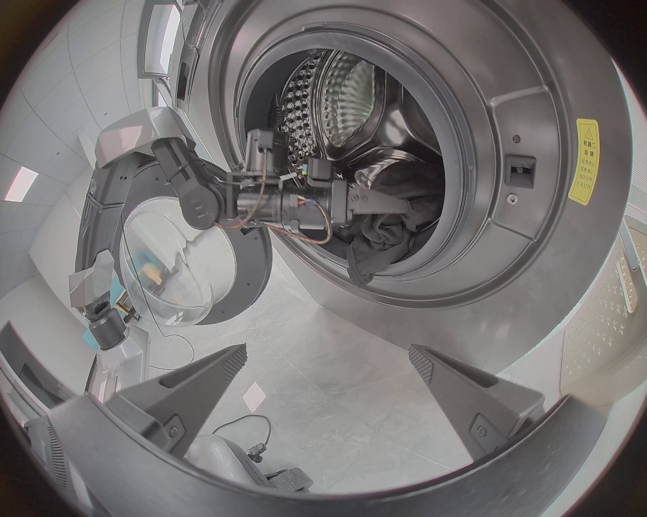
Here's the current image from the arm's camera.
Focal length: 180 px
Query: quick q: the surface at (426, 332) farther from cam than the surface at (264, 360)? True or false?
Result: False
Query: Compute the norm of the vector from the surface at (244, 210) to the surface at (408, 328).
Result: About 35.6 centimetres
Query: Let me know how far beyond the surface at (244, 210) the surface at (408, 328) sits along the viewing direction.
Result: About 13.4 centimetres
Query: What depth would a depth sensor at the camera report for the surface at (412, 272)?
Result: About 20.9 centimetres
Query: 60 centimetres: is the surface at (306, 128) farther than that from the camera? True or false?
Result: False
